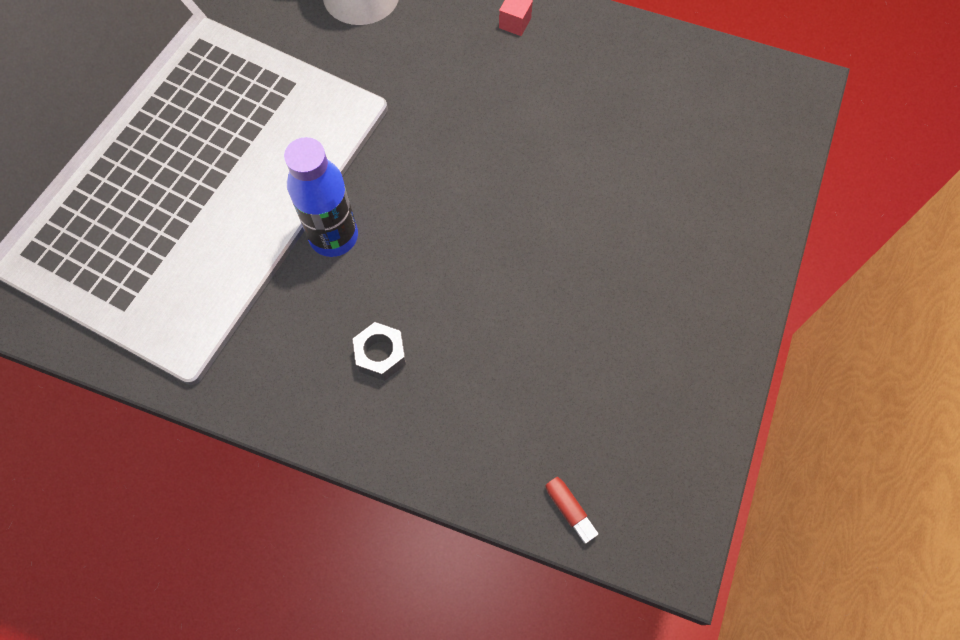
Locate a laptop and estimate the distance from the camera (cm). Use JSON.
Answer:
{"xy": [155, 168], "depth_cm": 72.8}

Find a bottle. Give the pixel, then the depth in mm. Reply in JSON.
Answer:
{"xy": [320, 198], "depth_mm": 623}

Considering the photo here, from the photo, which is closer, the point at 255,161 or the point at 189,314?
the point at 189,314

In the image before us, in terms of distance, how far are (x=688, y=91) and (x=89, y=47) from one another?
0.548 meters

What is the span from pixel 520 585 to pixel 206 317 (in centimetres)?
70.5

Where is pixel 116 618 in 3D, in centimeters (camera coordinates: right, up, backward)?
(-52.4, -43.0, -117.0)

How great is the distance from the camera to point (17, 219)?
69.8cm

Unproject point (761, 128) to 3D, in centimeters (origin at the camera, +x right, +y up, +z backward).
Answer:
(26.3, 17.9, -75.9)

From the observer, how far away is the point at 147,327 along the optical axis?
67.2 centimetres

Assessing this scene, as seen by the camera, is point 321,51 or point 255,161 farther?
point 321,51

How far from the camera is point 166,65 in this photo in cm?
77.1

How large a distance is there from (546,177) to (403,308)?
0.591 ft

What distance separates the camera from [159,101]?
0.754 m

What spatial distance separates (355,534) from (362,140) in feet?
2.234

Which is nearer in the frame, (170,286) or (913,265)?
(170,286)

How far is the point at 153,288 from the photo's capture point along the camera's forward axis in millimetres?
685

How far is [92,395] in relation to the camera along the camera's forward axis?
129.3cm

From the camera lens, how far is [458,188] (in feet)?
2.412

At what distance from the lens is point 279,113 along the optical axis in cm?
75.1
